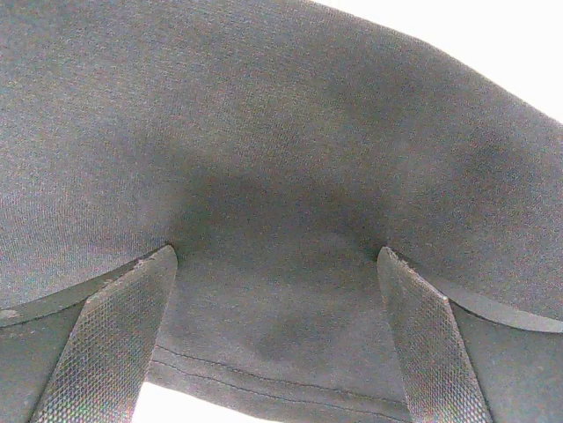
What distance is the dark knit cloth near x=281, y=132 from the camera at? Roughly is fine. Tell me briefly.
Approximately 13 cm.
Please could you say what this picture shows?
The picture shows a close view of dark grey fabric with a stitched hem, seen between the two textured fingers of a gripper.
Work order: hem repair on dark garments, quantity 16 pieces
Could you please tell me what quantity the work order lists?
16 pieces
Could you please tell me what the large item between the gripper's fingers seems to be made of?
It seems to be made of a soft, finely woven or knitted fabric.
i need the depth for the spot at x=346, y=28
Roughly is fine. Tell me briefly.
12 cm, roughly.
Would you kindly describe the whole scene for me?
A dark grey piece of fabric fills most of the view, with a stitched hem along its lower edge and a bright white background showing at the top right and the bottom. Two gripper fingers with textured pads reach in from the lower left and lower right corners.
